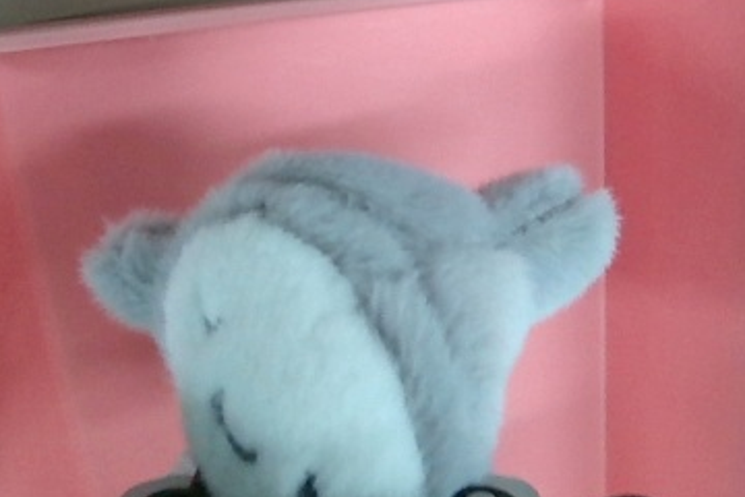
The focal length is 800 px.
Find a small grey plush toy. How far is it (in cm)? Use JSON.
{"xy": [342, 307], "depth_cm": 11.8}
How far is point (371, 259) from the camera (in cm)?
12.2
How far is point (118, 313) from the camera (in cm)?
14.3
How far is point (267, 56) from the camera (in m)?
0.277
